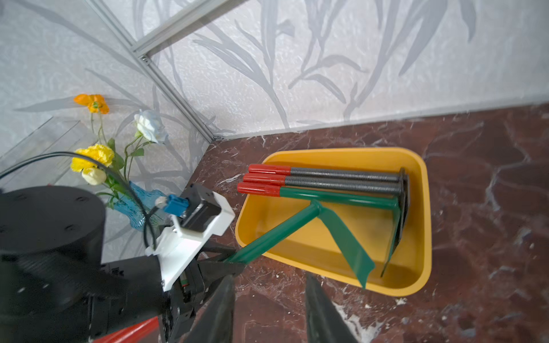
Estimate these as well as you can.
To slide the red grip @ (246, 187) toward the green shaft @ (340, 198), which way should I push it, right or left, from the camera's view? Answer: right
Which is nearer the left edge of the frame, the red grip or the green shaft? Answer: the red grip
